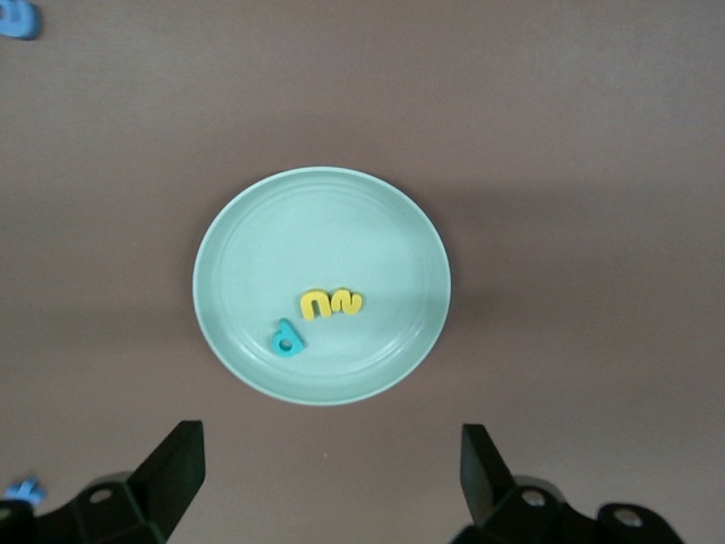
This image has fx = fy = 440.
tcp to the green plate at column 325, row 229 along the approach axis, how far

19.1 centimetres

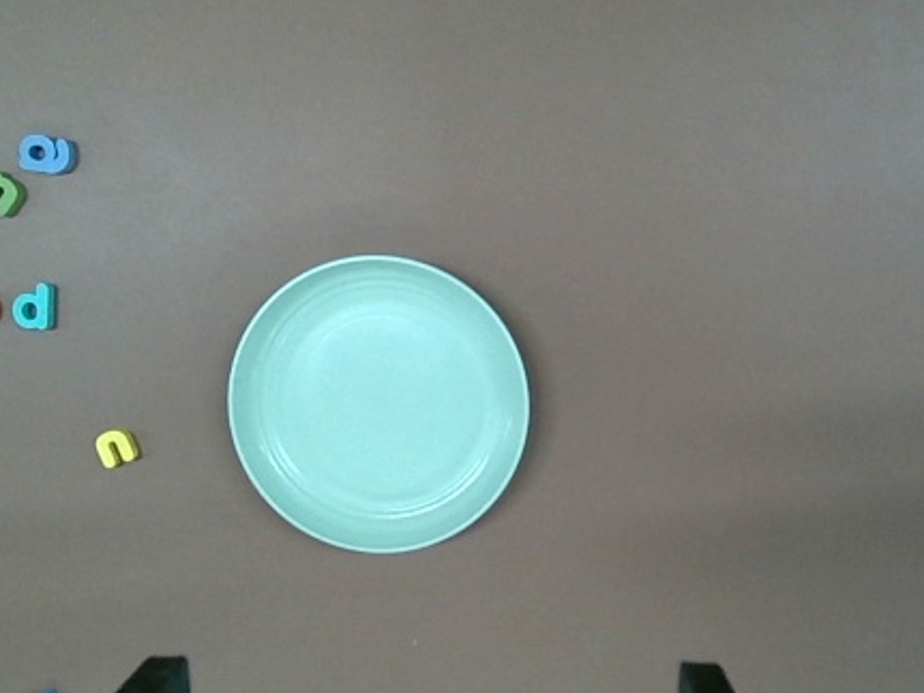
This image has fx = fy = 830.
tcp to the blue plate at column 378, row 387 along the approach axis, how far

40.5 centimetres

